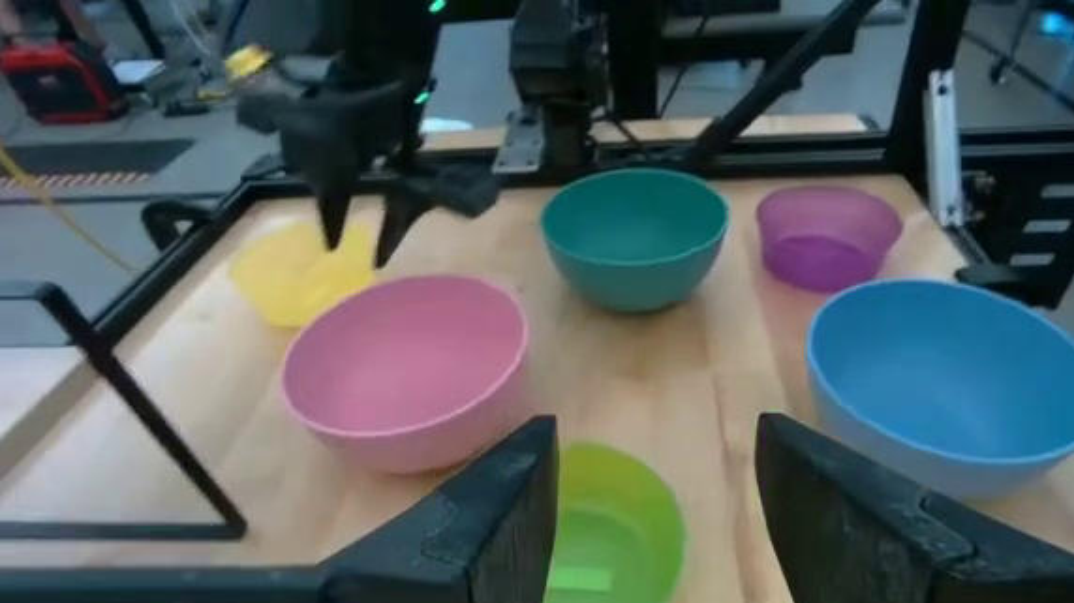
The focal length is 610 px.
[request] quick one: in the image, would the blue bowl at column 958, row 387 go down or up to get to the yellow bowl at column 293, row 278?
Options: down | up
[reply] up
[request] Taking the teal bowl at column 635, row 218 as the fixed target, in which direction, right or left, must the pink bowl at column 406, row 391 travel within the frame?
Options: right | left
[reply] right
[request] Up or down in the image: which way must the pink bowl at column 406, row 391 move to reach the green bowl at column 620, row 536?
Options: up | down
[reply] down
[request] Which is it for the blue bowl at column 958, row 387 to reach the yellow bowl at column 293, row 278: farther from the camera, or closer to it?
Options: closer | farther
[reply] farther
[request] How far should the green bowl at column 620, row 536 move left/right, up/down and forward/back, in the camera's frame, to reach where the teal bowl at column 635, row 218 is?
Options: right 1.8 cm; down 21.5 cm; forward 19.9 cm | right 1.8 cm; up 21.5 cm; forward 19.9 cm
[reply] right 1.8 cm; up 21.5 cm; forward 19.9 cm
